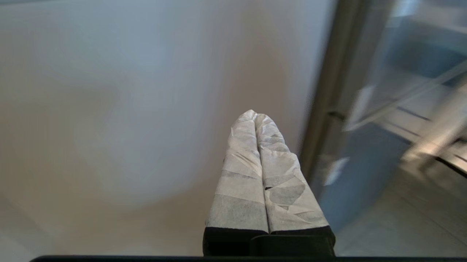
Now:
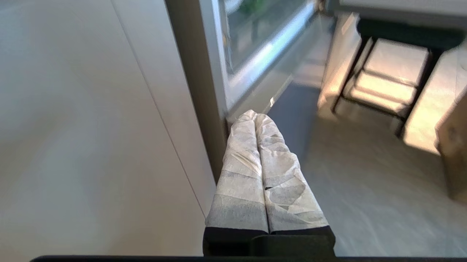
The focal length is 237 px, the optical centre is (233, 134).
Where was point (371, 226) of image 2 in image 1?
out of view
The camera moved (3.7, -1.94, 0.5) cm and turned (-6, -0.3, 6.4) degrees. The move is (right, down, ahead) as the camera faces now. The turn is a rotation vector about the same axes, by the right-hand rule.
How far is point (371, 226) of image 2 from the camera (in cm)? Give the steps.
Same point in image 1: out of view, so can't triangulate
Depth ≈ 104.1 cm
